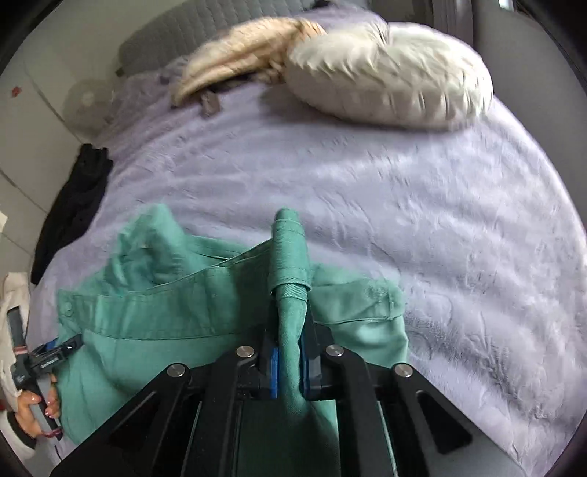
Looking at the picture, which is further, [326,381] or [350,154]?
[350,154]

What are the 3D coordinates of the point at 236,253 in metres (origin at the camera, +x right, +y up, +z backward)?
(-0.042, -0.002, -0.187)

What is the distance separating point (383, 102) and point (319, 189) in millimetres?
142

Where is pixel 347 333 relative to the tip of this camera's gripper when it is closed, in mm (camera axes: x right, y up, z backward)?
(38, -16, -5)

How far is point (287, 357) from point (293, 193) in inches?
6.78

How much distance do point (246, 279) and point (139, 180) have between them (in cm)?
39.5

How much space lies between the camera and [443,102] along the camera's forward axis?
175mm

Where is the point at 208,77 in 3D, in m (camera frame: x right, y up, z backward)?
(-0.200, 0.444, -0.425)

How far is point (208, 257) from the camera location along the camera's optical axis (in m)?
0.196

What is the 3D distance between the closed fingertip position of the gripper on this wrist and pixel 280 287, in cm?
3.4

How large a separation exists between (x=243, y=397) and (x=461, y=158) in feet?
0.961

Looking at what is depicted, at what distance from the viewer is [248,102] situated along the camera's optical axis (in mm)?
387

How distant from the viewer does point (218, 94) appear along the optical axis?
0.446 metres

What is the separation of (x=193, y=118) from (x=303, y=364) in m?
0.537

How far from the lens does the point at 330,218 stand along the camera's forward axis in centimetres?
19.7

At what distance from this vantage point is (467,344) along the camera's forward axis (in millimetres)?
121

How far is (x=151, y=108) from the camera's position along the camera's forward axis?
24.99 inches

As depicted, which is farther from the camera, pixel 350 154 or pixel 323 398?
pixel 350 154

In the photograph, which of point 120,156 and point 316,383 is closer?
point 316,383

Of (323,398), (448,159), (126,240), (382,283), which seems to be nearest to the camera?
(323,398)

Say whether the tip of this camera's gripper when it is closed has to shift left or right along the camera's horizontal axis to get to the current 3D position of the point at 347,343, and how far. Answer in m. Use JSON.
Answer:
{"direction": "right", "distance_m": 0.038}

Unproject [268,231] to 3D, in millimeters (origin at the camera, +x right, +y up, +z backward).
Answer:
(-17, 18, -206)

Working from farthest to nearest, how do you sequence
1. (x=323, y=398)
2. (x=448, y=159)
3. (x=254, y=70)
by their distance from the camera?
(x=254, y=70) → (x=448, y=159) → (x=323, y=398)

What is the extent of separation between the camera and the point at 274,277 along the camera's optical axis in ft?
0.348

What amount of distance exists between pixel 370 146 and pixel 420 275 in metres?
0.162

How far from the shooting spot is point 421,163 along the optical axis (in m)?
0.200

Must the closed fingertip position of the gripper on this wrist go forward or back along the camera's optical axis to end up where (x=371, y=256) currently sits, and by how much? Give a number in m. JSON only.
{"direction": "forward", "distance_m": 0.046}
